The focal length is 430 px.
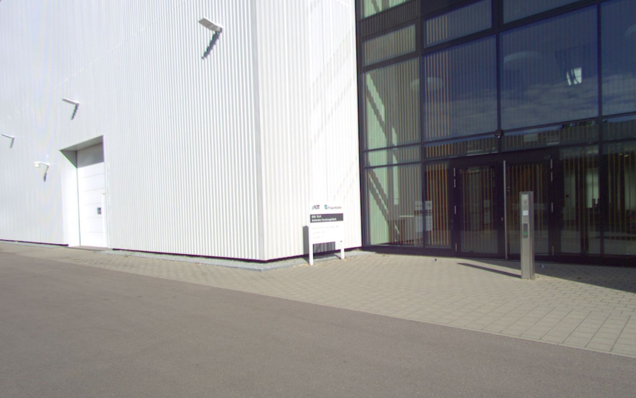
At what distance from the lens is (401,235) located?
579 inches

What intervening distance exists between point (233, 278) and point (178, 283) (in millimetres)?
1071

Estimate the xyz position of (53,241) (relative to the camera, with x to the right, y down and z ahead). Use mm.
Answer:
(-12669, 2011, 20850)

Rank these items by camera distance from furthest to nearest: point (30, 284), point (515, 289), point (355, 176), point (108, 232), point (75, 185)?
point (75, 185), point (108, 232), point (355, 176), point (30, 284), point (515, 289)

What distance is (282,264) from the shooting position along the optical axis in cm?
1028

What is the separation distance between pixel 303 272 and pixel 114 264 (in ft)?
20.9

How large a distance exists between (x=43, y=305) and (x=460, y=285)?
683 cm

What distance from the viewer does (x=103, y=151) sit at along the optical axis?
18454 millimetres

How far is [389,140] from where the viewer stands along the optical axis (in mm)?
14361

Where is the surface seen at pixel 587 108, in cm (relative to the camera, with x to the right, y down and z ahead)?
(567, -185, 883)

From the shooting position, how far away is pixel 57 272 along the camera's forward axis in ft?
36.9

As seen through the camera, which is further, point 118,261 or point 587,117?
point 118,261

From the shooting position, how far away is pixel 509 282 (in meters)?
6.98

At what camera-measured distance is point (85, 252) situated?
56.3 ft

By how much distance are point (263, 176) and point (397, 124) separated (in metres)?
6.30

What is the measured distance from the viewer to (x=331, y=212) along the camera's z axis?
35.3 feet

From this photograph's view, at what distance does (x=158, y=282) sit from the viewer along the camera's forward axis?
28.5ft

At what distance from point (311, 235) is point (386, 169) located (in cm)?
498

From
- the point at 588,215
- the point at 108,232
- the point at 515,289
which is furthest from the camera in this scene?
the point at 108,232

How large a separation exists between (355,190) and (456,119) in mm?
3526

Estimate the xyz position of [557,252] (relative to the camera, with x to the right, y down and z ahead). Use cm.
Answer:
(530, 114, 919)

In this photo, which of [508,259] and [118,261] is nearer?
[508,259]

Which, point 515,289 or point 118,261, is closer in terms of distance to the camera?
point 515,289
